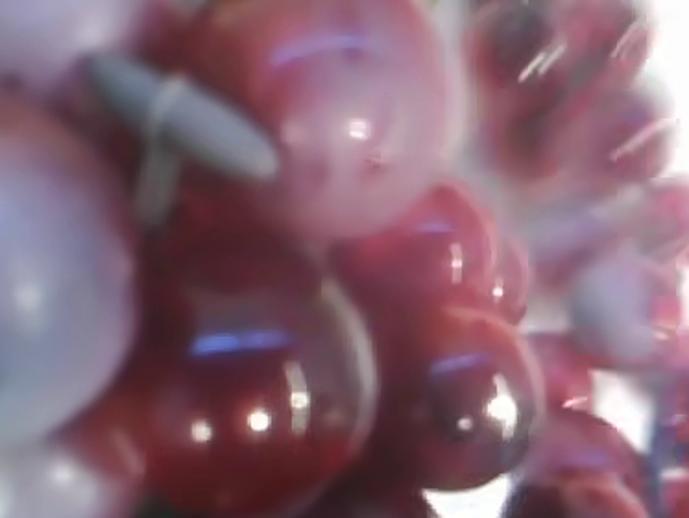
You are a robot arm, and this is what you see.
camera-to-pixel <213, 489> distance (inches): 3.0
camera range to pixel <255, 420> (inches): 2.9
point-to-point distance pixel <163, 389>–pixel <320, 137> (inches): 1.0
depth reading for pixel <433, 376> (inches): 3.6
